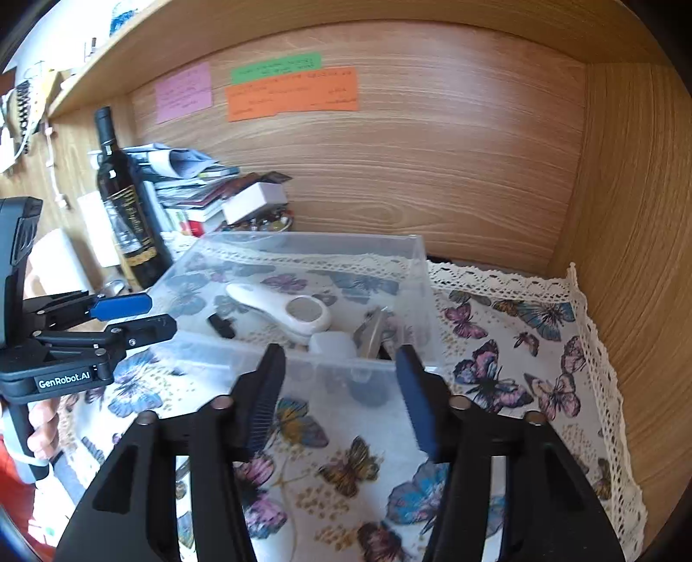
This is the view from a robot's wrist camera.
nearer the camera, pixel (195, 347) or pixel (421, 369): pixel (421, 369)
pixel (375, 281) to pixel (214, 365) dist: 20.8cm
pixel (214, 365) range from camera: 19.8cm
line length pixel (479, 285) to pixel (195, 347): 31.2cm
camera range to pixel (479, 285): 30.2cm
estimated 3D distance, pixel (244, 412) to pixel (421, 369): 6.5cm
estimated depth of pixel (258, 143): 35.5cm
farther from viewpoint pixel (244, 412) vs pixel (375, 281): pixel (375, 281)
